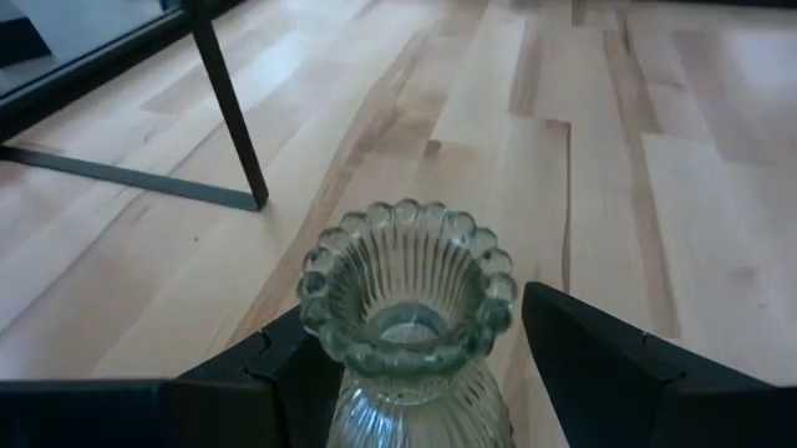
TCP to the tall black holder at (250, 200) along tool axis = 11.8 centimetres
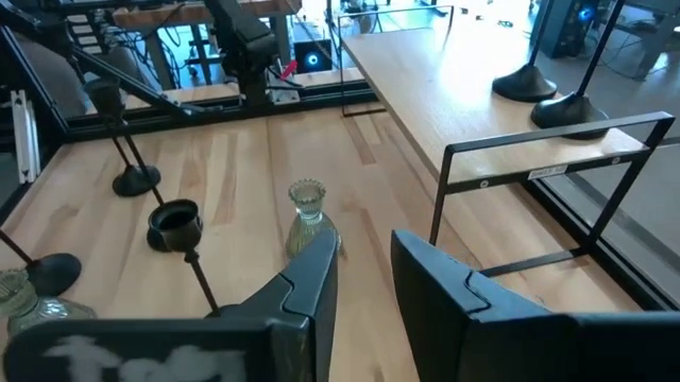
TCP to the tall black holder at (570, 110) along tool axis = 23.2 centimetres
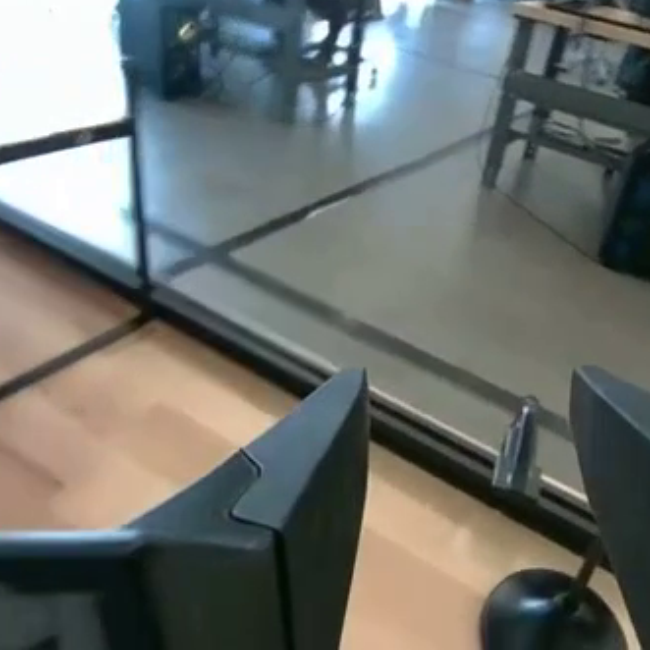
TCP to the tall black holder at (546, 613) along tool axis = 11.9 centimetres
